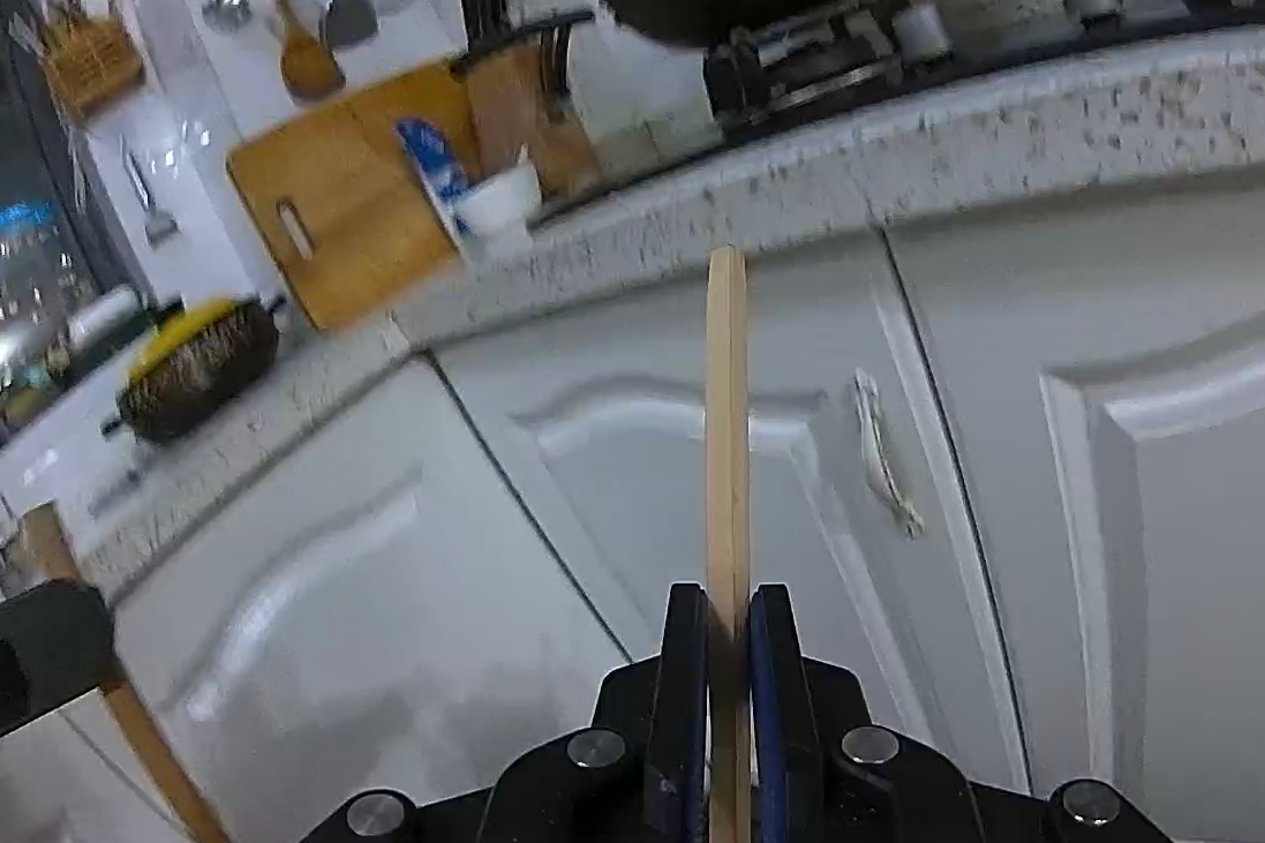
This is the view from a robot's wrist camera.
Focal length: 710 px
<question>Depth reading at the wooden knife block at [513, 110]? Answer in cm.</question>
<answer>approximately 80.9cm</answer>
